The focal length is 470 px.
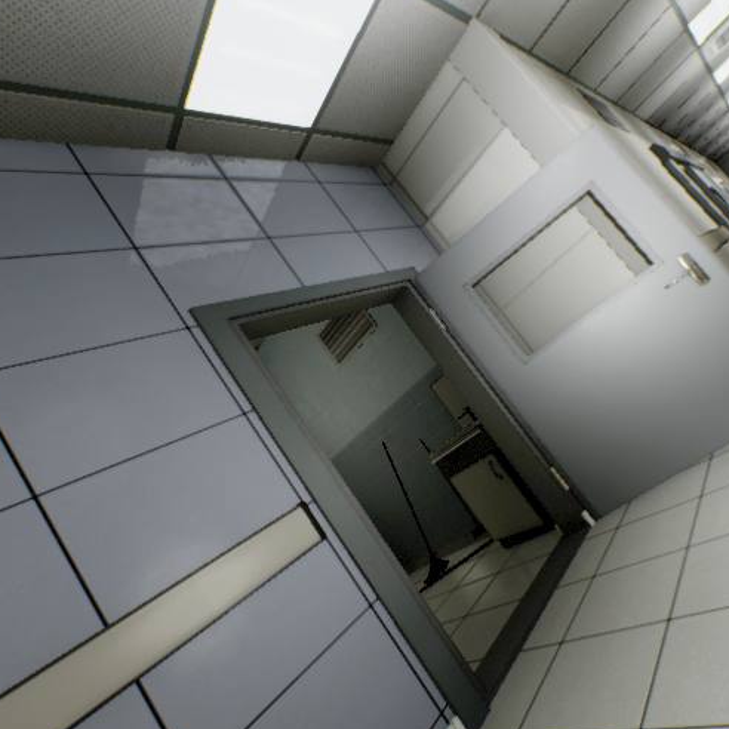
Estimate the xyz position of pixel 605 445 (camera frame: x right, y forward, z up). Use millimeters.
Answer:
(1532, 2936, -518)

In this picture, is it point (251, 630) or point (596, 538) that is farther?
point (596, 538)

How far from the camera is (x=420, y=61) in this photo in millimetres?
3530

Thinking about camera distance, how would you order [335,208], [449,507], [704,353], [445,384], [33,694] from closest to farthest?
[33,694] < [704,353] < [335,208] < [445,384] < [449,507]

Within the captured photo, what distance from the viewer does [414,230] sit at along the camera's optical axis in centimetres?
404

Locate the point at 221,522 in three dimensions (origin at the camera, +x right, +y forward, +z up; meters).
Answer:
(-0.54, 1.79, -0.61)

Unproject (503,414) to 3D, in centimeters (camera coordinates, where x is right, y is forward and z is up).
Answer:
(96, 321, -35)

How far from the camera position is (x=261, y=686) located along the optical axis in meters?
1.54

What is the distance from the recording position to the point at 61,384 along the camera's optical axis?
178cm

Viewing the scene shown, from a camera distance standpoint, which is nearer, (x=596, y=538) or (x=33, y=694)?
(x=33, y=694)

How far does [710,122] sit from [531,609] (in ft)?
42.0

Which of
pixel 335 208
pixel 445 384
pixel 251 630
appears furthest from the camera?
pixel 445 384

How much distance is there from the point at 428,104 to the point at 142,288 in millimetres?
2843

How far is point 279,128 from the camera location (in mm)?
3270

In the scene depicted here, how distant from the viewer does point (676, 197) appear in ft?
15.4

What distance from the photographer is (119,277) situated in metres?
2.19

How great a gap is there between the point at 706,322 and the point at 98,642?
3290 millimetres

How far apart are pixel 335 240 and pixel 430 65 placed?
1.56m

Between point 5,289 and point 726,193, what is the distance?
41.6ft

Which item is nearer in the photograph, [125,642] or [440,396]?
[125,642]

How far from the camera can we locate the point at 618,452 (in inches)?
114

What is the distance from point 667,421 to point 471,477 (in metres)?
1.44

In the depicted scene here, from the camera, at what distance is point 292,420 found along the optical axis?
2.20 metres
